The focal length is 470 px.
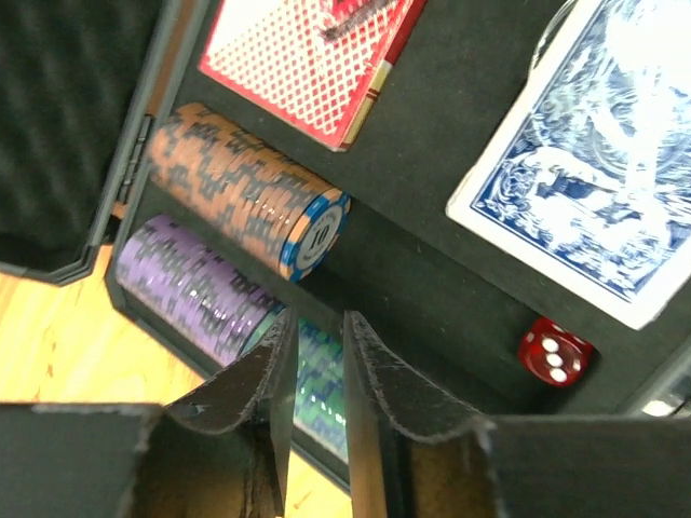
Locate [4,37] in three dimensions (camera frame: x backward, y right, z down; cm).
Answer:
(-18.2, -13.8, -9.0)

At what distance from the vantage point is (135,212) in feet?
0.674

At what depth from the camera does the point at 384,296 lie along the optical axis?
192 millimetres

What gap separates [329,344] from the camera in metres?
0.178

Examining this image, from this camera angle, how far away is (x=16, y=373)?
342 mm

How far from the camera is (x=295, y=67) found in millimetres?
158

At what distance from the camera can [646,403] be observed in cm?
14.7

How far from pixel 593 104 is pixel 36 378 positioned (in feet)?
1.264

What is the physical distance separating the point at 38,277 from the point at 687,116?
0.252 meters

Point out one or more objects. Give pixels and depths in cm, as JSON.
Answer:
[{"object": "green chips", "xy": [317, 389], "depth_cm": 17.1}]

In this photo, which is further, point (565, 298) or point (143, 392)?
point (143, 392)

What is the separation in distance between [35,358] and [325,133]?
30.5cm

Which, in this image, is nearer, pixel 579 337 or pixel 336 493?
pixel 579 337

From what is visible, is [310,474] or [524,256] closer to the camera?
[524,256]

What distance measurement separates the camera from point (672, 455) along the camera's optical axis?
34mm

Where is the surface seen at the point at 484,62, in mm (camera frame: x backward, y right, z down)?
(-145, 42, -60)

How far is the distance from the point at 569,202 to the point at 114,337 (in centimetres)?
27.7

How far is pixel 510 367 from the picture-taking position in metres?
0.180
